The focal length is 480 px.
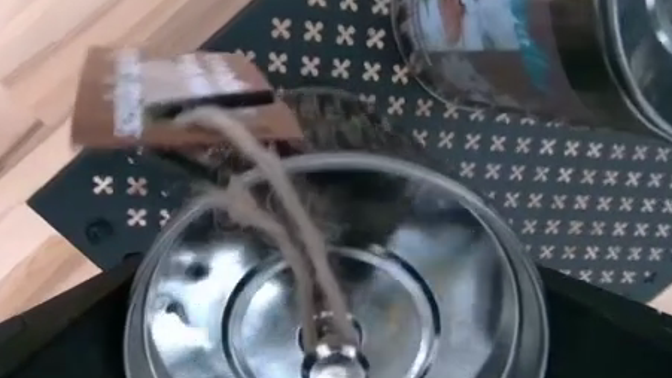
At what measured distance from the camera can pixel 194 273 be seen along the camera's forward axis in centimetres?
8.5

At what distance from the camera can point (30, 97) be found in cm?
26.1

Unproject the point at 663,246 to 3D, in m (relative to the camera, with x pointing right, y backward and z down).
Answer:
(0.149, -0.235, 0.026)

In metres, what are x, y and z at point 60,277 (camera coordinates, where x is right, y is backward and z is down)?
(-0.177, -0.291, 0.057)

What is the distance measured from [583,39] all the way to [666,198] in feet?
0.547

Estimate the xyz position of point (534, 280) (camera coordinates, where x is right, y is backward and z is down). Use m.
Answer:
(0.035, -0.091, 0.017)

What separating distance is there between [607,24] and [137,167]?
13.6cm

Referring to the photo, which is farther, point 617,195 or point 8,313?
point 8,313

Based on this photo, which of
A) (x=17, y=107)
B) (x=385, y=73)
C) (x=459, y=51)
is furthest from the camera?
(x=17, y=107)

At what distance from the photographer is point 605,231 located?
22.5 cm

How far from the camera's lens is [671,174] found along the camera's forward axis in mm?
226

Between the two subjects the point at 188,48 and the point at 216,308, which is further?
the point at 188,48

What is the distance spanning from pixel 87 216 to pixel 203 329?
0.310 ft

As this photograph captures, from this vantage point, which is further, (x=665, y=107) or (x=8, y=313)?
(x=8, y=313)

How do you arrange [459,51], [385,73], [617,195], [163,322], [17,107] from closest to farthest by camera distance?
[163,322] → [459,51] → [385,73] → [617,195] → [17,107]

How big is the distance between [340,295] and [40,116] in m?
0.257

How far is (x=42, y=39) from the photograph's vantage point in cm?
25.6

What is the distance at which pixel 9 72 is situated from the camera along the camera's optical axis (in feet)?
0.836

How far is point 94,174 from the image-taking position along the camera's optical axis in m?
0.155

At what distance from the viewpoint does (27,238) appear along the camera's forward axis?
0.918 ft

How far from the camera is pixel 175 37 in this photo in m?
0.276

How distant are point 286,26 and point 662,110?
10.7cm

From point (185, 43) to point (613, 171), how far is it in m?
0.229
